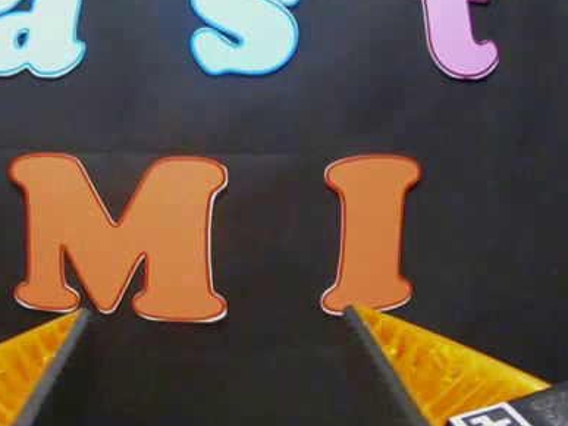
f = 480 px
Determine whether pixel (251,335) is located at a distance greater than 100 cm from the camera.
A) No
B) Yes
A
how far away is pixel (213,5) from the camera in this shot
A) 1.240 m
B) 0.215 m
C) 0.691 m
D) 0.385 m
C
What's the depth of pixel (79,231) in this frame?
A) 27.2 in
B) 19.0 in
A
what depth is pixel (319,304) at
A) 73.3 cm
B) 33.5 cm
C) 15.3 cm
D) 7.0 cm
A
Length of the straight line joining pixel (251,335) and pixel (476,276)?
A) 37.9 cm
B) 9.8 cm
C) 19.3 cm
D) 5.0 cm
A
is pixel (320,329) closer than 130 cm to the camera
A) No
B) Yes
B
